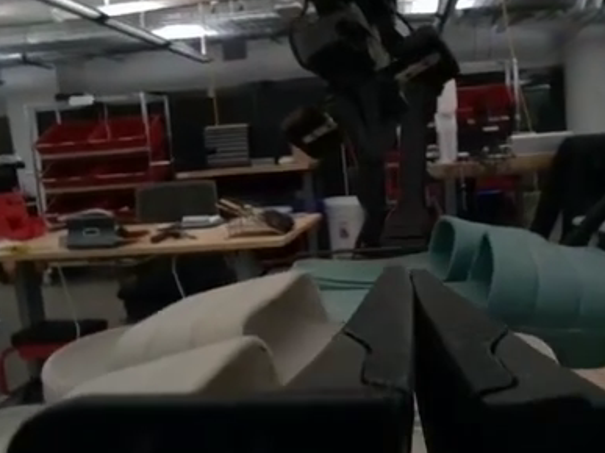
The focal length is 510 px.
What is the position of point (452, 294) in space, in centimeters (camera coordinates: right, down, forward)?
(2.7, 1.2, 8.9)

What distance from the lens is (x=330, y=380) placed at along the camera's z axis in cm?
6.2

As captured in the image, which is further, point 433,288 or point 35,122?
point 35,122

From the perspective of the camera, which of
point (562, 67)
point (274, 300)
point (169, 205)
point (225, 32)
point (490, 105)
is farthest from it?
point (225, 32)

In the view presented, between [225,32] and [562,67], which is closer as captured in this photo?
[562,67]

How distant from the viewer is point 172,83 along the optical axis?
5432 millimetres

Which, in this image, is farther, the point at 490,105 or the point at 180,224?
the point at 490,105

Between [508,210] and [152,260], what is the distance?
211.6 cm

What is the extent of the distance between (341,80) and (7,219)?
2.787 meters

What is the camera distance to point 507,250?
30.4 cm

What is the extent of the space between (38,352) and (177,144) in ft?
9.361

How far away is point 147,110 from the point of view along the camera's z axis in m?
5.114

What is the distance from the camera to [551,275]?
0.922 feet

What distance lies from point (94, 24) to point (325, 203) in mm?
2960

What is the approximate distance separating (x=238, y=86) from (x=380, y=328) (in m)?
5.278

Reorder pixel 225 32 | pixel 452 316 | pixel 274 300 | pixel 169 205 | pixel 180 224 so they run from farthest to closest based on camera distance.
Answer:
pixel 225 32 → pixel 169 205 → pixel 180 224 → pixel 274 300 → pixel 452 316

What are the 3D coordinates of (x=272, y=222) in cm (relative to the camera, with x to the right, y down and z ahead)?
(-12.3, -1.9, 225.4)

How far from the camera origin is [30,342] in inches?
105.46

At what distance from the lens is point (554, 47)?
15.063ft

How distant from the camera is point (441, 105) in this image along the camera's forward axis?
239.4 cm

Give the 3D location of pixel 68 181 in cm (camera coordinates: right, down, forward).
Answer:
(-223.8, -43.6, 514.3)

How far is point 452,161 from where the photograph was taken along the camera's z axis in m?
2.503

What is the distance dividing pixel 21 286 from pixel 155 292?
777 millimetres
